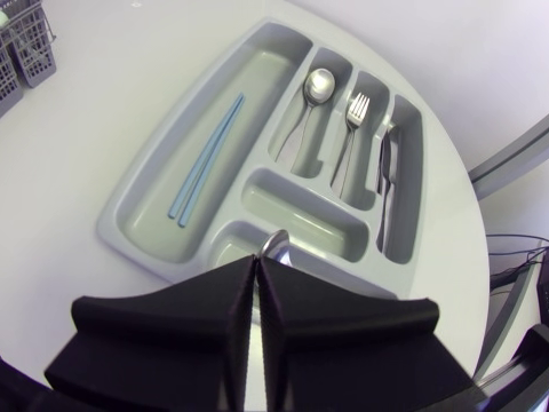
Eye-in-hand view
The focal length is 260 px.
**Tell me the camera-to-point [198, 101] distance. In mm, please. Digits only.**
239

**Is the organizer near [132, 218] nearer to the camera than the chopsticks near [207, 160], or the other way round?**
organizer

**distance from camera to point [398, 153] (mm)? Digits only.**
352

